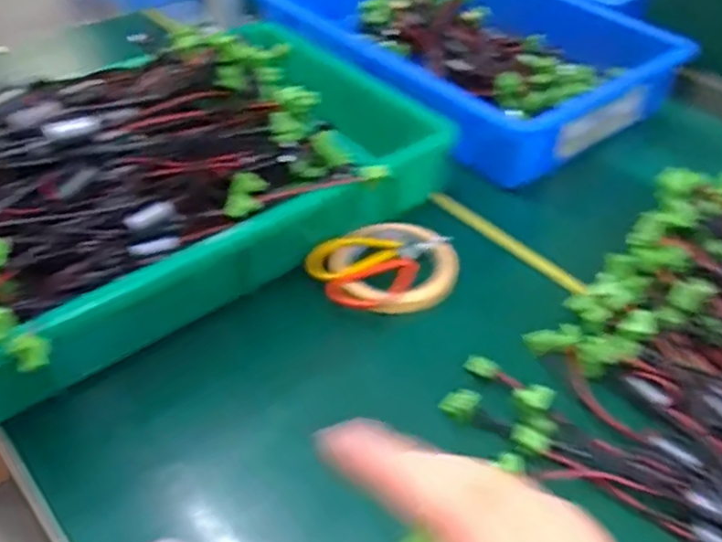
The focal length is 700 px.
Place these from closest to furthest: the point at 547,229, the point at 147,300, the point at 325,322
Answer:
the point at 147,300
the point at 325,322
the point at 547,229

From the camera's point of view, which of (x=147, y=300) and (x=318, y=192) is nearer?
(x=147, y=300)

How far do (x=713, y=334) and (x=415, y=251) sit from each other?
233 mm

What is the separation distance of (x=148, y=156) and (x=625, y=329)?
0.355m

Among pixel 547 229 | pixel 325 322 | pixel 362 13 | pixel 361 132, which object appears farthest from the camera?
pixel 362 13

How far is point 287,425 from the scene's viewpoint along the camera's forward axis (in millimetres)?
470

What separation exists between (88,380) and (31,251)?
97 millimetres

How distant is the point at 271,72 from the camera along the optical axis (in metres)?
0.578

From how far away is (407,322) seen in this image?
1.761ft

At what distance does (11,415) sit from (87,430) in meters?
0.054

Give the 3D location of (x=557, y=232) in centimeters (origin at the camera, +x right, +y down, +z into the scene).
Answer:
(23.6, -4.6, 82.7)

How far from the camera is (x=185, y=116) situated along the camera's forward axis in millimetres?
520

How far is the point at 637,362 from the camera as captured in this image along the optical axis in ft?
1.534

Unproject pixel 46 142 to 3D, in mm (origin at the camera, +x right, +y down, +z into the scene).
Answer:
(-201, -83, 458)

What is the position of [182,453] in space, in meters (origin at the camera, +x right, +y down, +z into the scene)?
(-0.115, 0.118, 0.458)

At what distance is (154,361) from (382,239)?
204mm

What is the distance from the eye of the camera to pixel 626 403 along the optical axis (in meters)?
0.480

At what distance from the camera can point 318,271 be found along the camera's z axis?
554mm

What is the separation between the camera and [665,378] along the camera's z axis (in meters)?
0.458

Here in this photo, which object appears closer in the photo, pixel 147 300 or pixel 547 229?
pixel 147 300

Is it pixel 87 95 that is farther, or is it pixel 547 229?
pixel 547 229

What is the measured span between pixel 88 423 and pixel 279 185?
0.215 metres

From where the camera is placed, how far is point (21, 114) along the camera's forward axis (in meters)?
0.470
